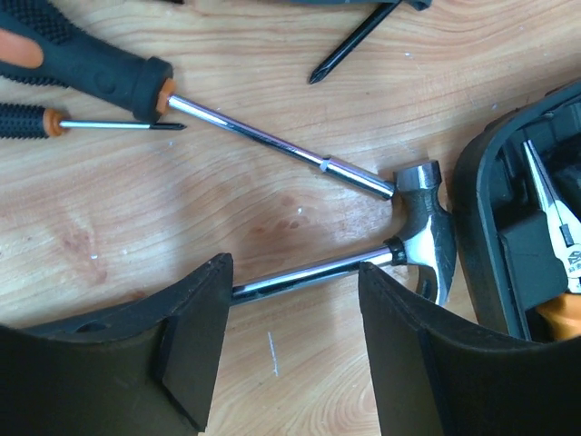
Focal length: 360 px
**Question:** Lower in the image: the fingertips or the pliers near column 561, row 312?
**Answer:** the pliers near column 561, row 312

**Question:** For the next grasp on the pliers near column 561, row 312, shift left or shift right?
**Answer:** right

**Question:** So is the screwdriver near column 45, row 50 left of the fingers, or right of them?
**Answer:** left

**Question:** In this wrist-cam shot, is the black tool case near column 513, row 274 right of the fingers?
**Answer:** yep

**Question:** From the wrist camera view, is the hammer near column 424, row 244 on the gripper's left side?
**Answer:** nope

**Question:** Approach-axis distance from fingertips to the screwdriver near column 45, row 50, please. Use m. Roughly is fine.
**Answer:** 0.04 meters

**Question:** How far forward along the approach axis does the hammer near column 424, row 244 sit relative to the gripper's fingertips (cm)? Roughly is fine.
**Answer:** 1 centimeter

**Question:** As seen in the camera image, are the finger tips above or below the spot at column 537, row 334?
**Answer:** above

